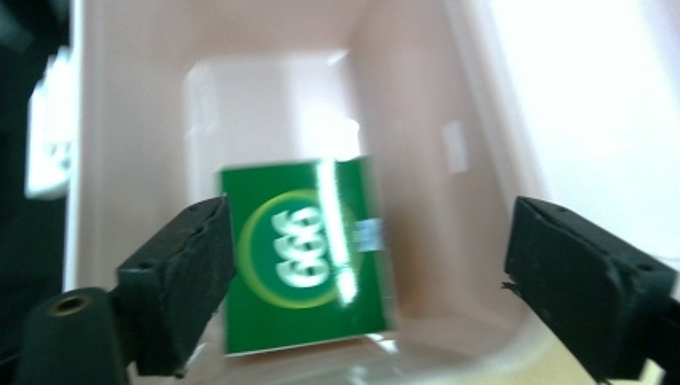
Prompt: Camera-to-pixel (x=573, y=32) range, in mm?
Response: Somewhere near 320 mm.

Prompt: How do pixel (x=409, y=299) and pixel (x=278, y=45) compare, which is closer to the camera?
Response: That's pixel (x=409, y=299).

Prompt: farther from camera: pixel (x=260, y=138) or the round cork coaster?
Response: I don't see a round cork coaster.

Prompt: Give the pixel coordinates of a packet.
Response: (x=308, y=260)

